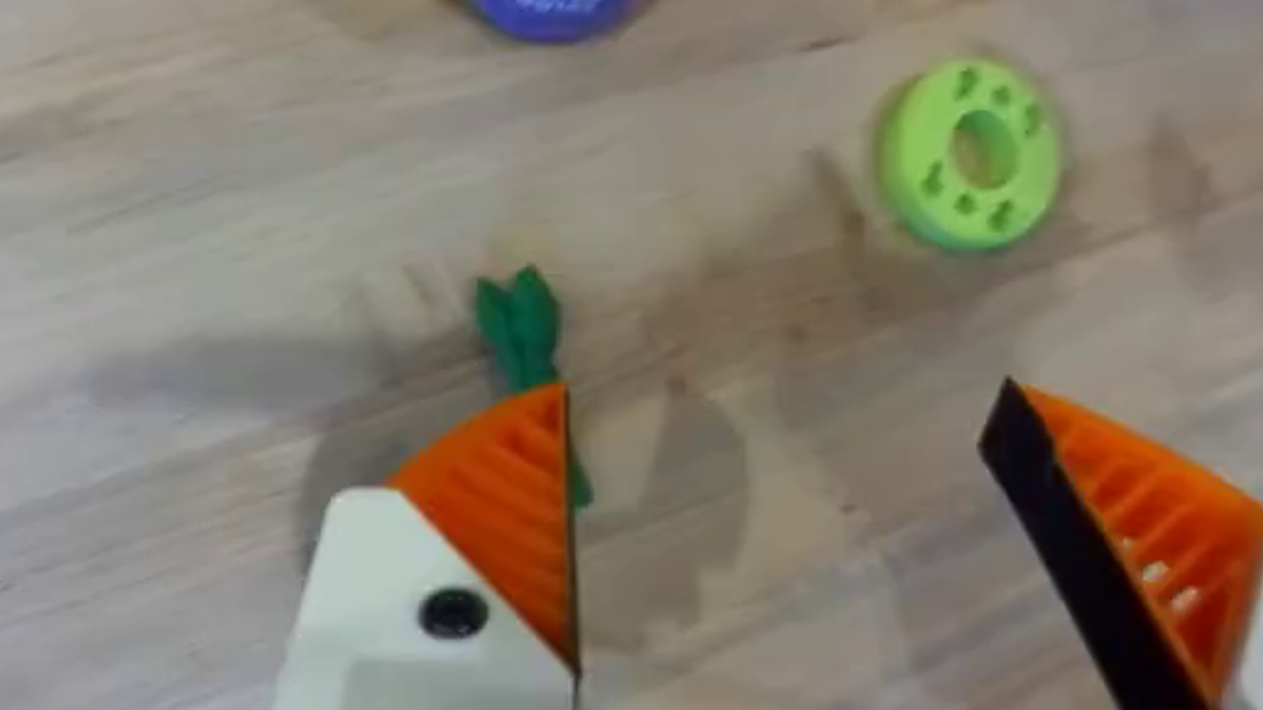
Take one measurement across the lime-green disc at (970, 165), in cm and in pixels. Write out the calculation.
Actual size ≈ 9.5 cm
Edges: (970, 59), (970, 248)
Size in the image = 248 - 59 = 189 px
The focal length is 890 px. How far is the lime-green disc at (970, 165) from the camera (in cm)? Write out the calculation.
Distance from the camera = focal length · actual size / size in the image = 890 · 9.5 / 189 = 44.7 cm
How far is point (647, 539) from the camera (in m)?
0.391
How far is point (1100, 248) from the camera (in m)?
0.487
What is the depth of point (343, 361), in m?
0.367
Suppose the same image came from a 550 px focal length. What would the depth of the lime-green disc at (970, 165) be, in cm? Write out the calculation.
Distance from the camera = focal length · actual size / size in the image = 550 · 9.5 / 189 = 27.6 cm
